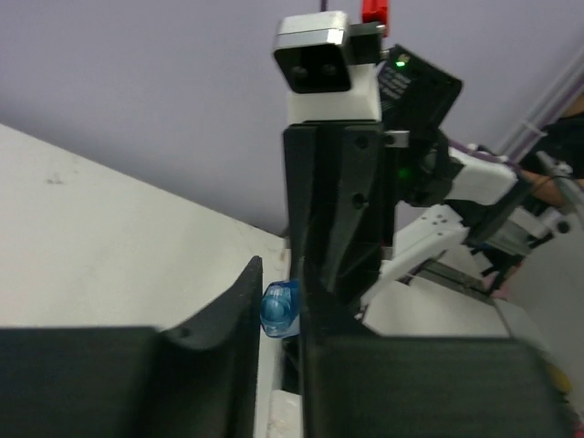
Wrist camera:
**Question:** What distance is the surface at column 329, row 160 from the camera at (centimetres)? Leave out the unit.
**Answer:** 22.5

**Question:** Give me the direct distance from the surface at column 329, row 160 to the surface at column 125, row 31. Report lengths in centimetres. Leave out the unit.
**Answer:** 58.4

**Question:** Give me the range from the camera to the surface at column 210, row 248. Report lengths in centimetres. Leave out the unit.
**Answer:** 66.0

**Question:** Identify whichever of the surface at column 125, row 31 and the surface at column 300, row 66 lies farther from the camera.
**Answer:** surface at column 125, row 31

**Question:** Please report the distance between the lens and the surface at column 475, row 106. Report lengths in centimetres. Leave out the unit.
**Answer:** 64.1

